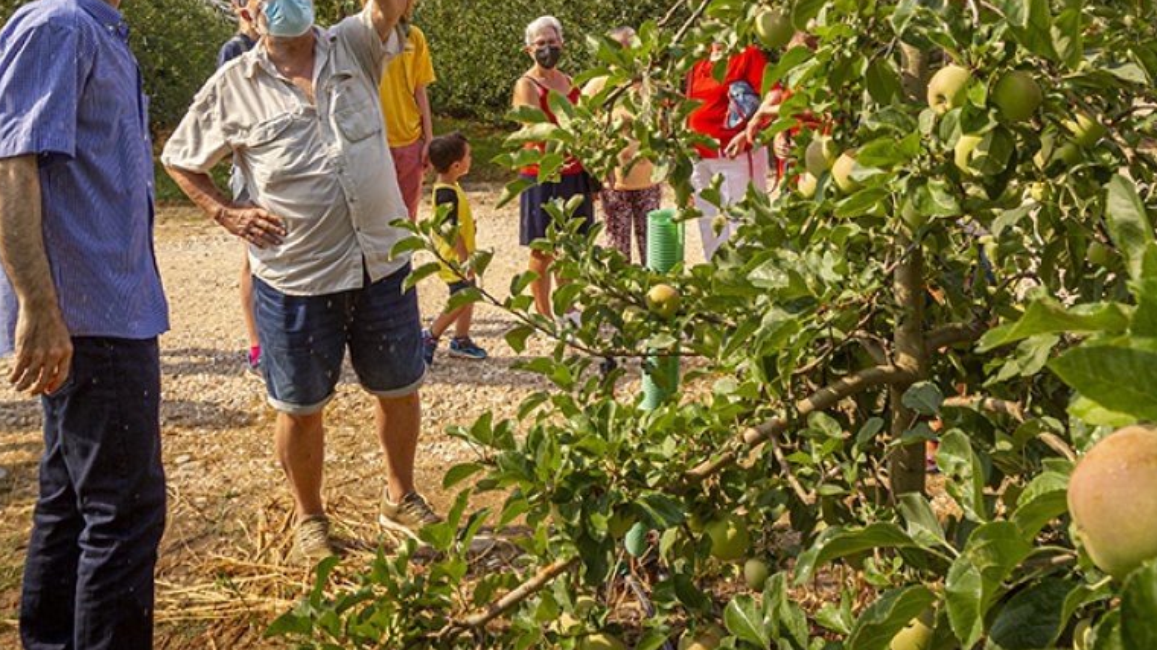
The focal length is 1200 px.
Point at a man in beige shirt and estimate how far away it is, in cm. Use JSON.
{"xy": [315, 221], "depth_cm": 364.4}
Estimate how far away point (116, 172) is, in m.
3.091
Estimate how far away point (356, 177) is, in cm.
368.7
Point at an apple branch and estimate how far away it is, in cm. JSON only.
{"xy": [833, 396], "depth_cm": 223.6}
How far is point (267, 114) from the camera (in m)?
3.721
